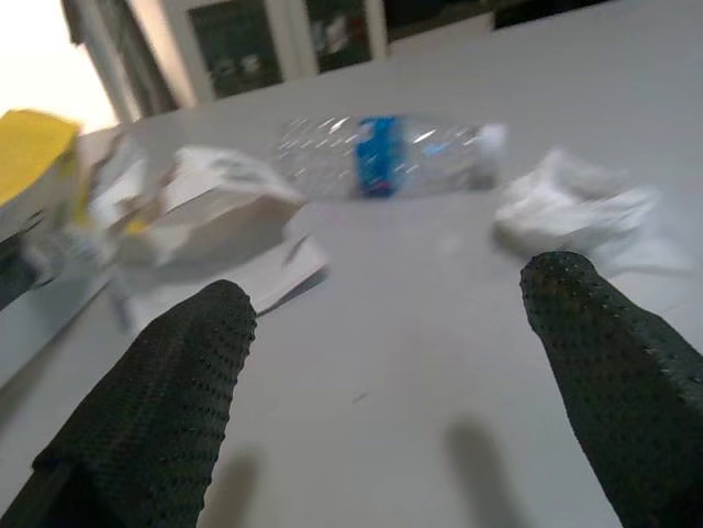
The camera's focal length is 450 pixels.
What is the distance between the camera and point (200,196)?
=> Close to 0.206 meters.
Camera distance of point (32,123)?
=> Depth: 0.218 meters.
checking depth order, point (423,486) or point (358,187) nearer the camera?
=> The nearer one is point (423,486).
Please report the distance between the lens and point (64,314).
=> Looks like 0.230 meters.
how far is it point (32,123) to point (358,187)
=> Around 0.175 meters.
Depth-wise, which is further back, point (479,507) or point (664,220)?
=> It would be point (664,220).
